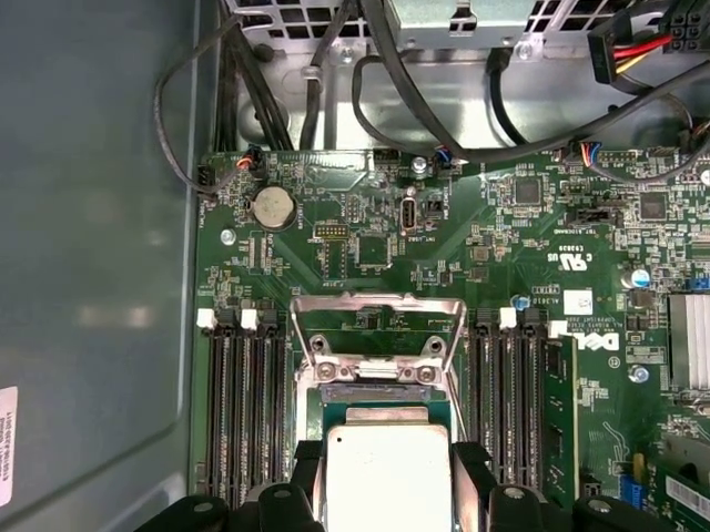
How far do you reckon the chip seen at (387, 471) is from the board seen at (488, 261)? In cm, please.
11.1 cm
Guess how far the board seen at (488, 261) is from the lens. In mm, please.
210 mm
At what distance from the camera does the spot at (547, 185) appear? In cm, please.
21.0 cm
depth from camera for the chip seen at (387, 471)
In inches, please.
5.6 in
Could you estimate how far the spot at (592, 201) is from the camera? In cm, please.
20.8 cm
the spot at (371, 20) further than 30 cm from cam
No
